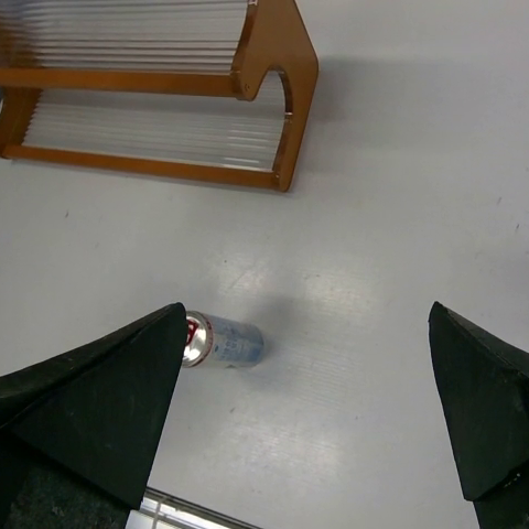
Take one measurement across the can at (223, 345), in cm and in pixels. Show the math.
Physical span ~ 4.6 cm
Edges: (221, 366), (226, 320)
Span in pixels = sqrt((226 - 221)**2 + (366 - 320)**2) = 46 px
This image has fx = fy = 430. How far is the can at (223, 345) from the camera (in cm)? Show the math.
Distance = focal length * physical span / span in pixels = 430 * 4.6 / 46 = 43.0 cm
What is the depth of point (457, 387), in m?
0.12
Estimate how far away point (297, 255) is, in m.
0.53
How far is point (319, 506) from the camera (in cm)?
45.3
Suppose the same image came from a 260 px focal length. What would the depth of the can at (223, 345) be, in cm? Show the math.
Distance = focal length * physical span / span in pixels = 260 * 4.6 / 46 = 26.0 cm
